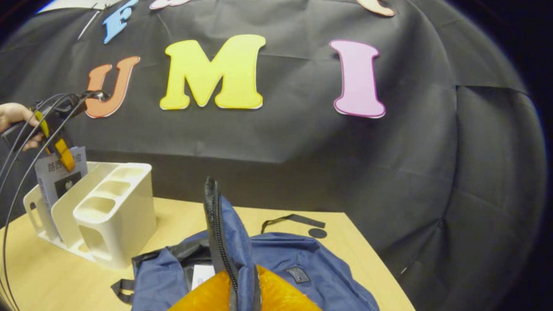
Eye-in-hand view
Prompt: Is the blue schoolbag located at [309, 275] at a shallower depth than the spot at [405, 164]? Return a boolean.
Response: true

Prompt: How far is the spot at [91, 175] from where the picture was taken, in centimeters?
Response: 36.8 cm

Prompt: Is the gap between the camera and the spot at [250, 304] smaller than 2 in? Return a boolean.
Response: false

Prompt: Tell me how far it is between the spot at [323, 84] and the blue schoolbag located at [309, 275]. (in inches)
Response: 22.5 in

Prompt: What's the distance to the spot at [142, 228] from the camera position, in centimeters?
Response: 35.8 cm

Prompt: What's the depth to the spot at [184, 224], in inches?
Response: 19.4 in

